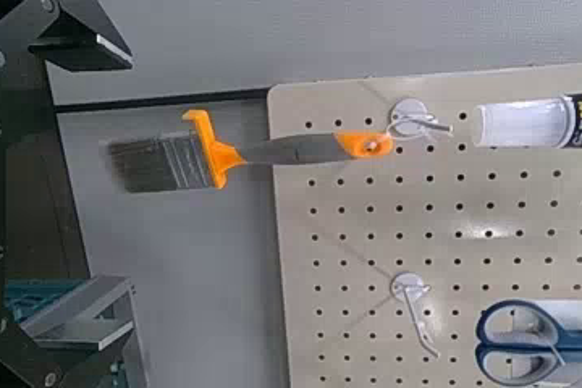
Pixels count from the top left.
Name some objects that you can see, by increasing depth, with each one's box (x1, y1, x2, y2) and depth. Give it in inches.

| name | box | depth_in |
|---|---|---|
| gray metal frame | [21, 275, 149, 388] | 9.9 |
| white pegboard hook | [385, 99, 453, 142] | 12.9 |
| white pegboard hook | [391, 273, 440, 359] | 14.4 |

